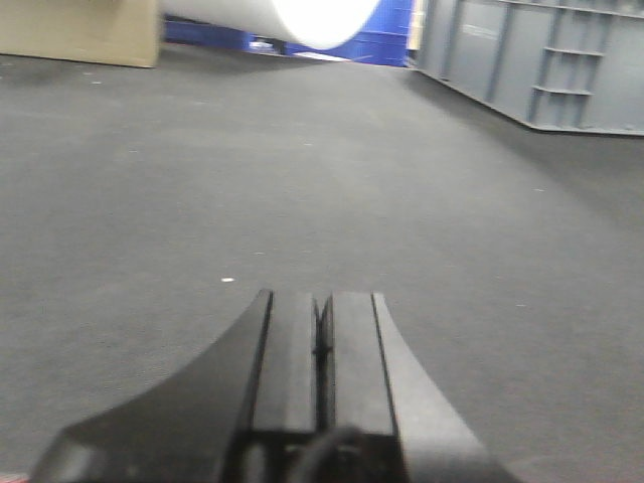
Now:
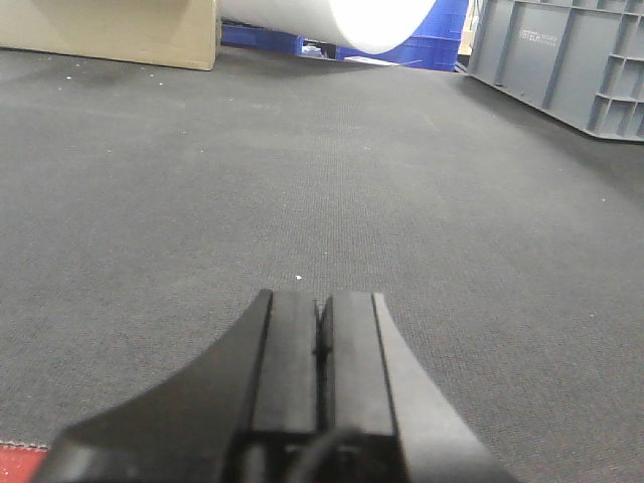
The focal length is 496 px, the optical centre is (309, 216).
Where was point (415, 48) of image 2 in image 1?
[365, 44]
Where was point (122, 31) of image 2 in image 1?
[56, 28]
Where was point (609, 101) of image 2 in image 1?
[546, 93]
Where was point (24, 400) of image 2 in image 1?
out of view
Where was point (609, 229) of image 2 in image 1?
[542, 219]
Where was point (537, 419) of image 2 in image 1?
[461, 413]
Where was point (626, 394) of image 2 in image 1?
[550, 384]
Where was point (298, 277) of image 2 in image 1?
[228, 279]
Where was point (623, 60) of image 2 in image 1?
[557, 53]
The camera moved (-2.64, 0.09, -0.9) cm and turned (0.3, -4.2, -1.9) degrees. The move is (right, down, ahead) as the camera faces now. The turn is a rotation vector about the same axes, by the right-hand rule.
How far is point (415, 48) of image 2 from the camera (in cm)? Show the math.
Same point in image 1: (365, 44)
Lens distortion: small
Without the rotation = (365, 44) rotated by (-0.3, 4.2, 1.9) degrees = (408, 48)
Disparity in x = 408 - 415 = -7 px, too small to triangulate
Depth by eye ~ 165.3 cm
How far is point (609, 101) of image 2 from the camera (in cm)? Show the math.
Same point in image 1: (546, 93)
Lens distortion: small
Without the rotation = (546, 93) rotated by (-0.3, 4.2, 1.9) degrees = (596, 100)
Disparity in x = 596 - 609 = -13 px
Pixels from centre = 596 - 309 = 287 px
Depth = (focal length * move right - pixels from centre * move ahead) / disparity = (496 * (-2.64) - 287 * (-0.9)) / (-13) = (-1309.44 - (-258.3)) / (-13) = -1051.14 / (-13) = 80.9 cm
